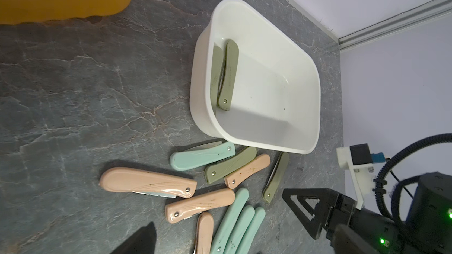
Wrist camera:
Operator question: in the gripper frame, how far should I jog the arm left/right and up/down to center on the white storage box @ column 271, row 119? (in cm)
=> 6.4 to the right; 4.8 down
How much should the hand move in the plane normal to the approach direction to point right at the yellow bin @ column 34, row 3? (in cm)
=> 13.4 to the left; 10.5 up
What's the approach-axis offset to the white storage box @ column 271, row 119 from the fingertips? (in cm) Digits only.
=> 26.2
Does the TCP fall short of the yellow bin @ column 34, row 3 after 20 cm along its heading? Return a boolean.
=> false
